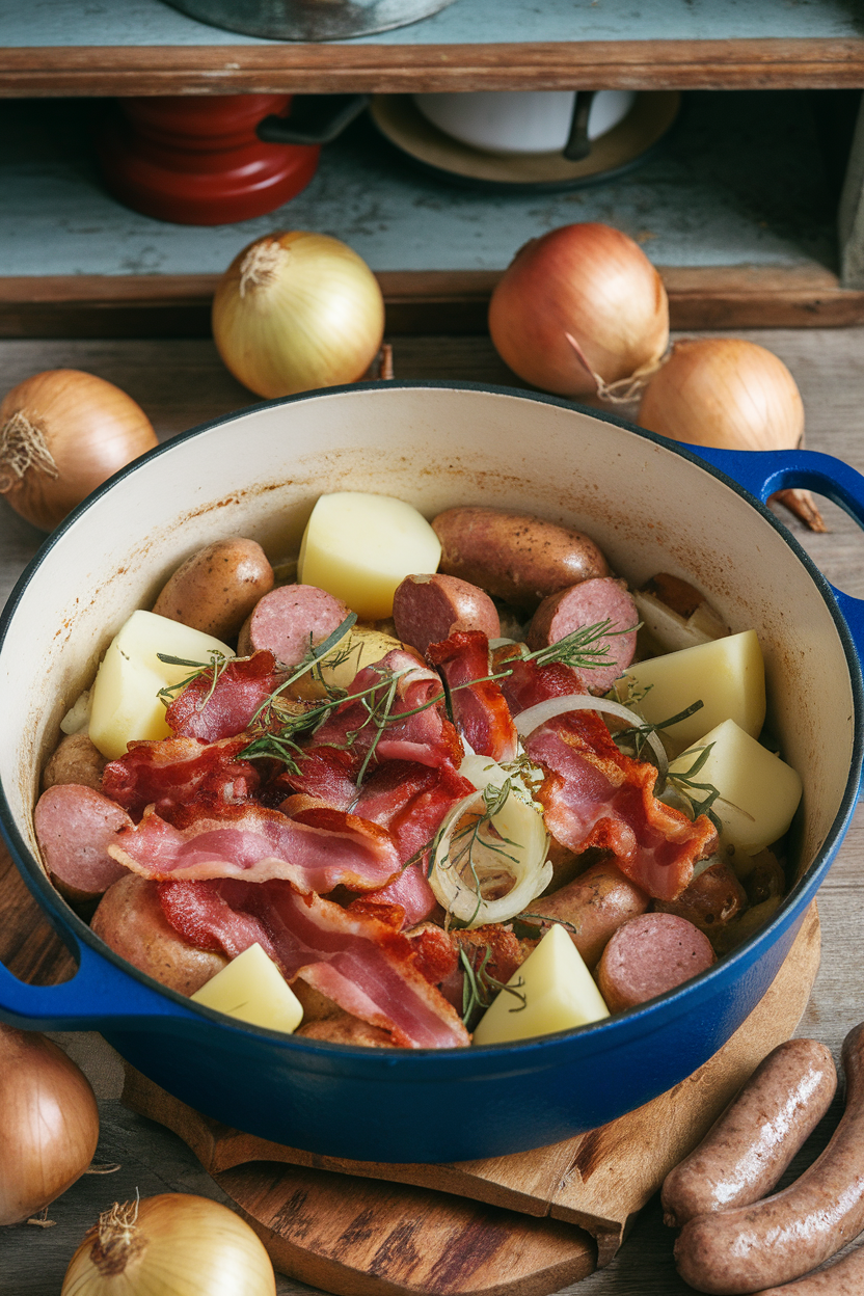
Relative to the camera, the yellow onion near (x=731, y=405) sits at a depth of 77.0 cm.
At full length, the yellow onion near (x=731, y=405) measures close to 9.9 cm.
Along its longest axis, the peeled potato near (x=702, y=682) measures 5.4 cm.
